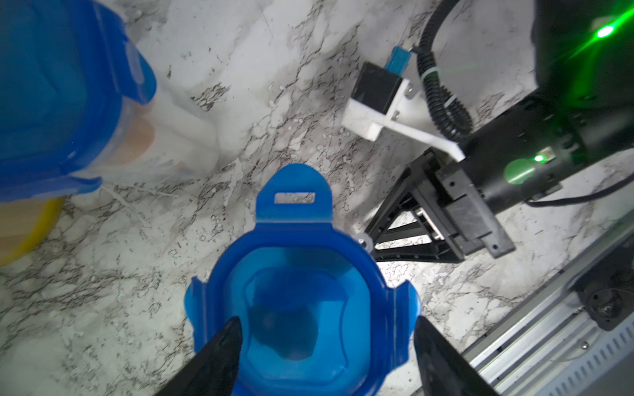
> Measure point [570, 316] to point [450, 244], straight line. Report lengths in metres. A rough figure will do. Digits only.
0.29
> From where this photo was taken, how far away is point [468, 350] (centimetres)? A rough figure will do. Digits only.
26
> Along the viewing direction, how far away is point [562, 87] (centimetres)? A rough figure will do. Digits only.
11
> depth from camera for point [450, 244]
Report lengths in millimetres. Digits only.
143
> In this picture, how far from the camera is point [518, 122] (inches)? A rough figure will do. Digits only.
5
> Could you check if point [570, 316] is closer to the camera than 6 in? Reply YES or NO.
NO
